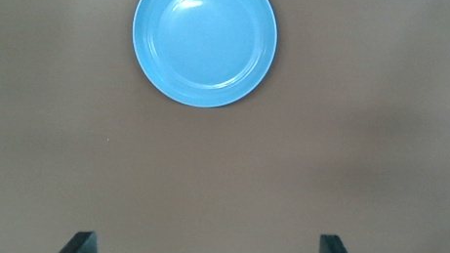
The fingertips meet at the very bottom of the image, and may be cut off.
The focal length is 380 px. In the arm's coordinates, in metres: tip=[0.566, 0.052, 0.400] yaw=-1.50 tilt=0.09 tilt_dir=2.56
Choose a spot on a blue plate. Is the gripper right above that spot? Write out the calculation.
Blue plate: pixel (205, 30)
Where the gripper would land: (240, 98)
Error right in the picture ~ -0.049 m
Error up in the picture ~ 0.095 m
Picture right, in the arm's axes = (cos(yaw), sin(yaw)) = (cos(-1.50), sin(-1.50)) = (0.071, -0.997)
Picture up, in the arm's axes = (-sin(yaw), cos(yaw)) = (0.997, 0.071)
Move = error right * picture right + error up * picture up = -0.049 * (0.071, -0.997) + 0.095 * (0.997, 0.071) = (0.091, 0.056) m
New position = tip + move = (0.566, 0.052) + (0.091, 0.056) = (0.657, 0.108) m
Distance to move = sqrt(0.091**2 + 0.056**2) = 0.107 m
Lined up (within 0.02 m)? 0.107 >= 0.02, so no
